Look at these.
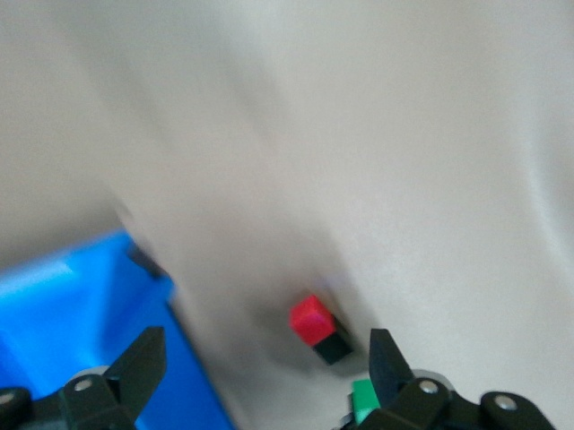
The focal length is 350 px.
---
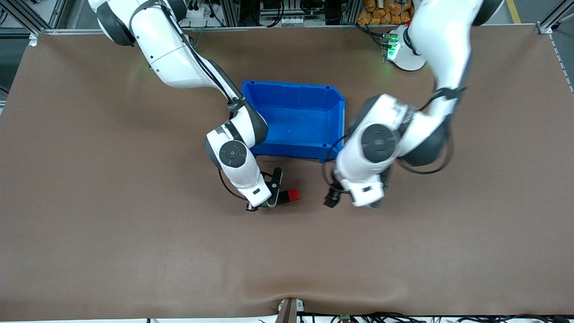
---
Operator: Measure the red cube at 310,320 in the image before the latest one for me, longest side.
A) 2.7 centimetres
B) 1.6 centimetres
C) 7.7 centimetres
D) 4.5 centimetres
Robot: C)
